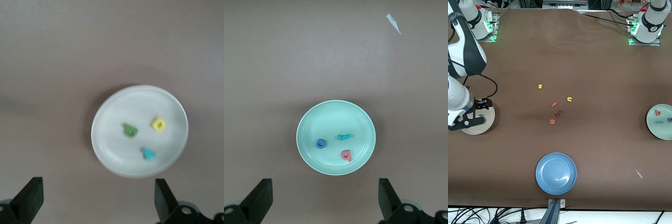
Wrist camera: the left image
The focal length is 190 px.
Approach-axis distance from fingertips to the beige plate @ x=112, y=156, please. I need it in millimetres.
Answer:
241 millimetres
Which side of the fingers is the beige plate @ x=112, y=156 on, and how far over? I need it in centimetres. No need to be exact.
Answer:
right: 1 centimetre
